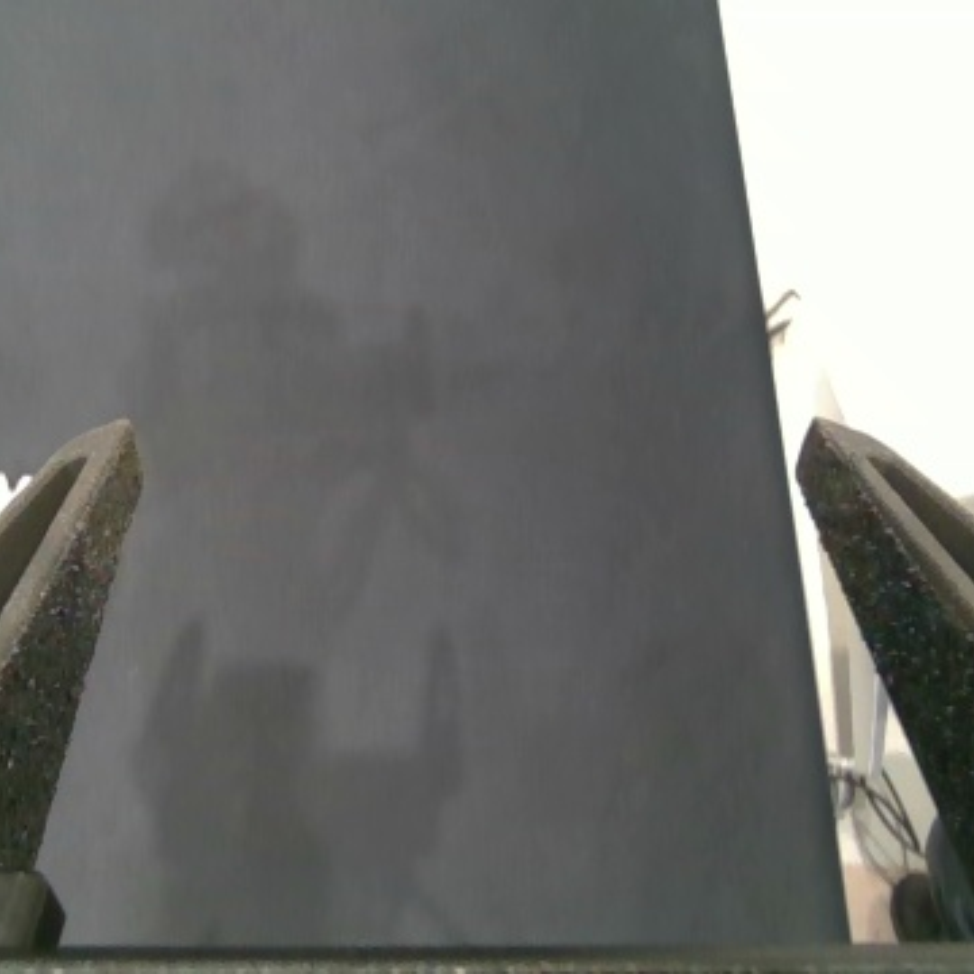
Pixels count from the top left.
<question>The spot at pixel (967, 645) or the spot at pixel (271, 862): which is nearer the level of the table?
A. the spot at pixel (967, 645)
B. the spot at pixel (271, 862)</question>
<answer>B. the spot at pixel (271, 862)</answer>
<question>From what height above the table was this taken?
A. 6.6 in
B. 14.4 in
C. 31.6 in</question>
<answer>B. 14.4 in</answer>
